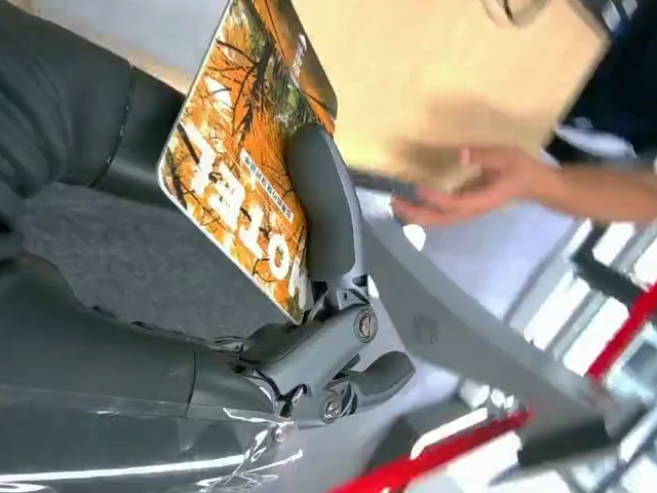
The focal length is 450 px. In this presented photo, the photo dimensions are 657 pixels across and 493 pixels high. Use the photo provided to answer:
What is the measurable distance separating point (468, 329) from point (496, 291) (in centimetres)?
186.1

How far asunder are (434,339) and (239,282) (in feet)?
2.170

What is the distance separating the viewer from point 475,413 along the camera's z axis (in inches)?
139.10

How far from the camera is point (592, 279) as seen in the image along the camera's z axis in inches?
124.85

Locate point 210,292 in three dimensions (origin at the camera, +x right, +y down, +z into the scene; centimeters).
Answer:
(-38.1, 14.9, 144.5)

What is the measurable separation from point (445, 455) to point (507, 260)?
1946 mm

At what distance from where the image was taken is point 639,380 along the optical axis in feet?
9.608

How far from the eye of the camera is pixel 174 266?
4.276 feet

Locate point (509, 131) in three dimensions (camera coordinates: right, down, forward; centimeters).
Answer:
(21.7, -13.7, 52.9)

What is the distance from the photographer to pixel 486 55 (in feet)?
1.408

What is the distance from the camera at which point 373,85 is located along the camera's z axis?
1.205ft

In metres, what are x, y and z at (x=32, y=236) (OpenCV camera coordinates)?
(-0.680, -0.022, 1.020)

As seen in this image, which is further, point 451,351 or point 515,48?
point 451,351

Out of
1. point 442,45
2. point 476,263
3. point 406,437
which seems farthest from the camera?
point 406,437

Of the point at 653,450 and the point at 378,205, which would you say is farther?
the point at 653,450

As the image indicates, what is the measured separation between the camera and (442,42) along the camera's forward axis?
38.7 cm

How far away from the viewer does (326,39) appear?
319 millimetres

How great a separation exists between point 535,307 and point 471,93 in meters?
3.182

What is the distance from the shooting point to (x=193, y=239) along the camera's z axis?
1292mm

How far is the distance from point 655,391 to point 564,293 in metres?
0.842

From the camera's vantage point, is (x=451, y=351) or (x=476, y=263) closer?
(x=451, y=351)

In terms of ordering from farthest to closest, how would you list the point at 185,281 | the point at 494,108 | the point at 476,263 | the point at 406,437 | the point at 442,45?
the point at 406,437, the point at 476,263, the point at 185,281, the point at 494,108, the point at 442,45

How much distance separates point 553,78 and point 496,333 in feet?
2.768
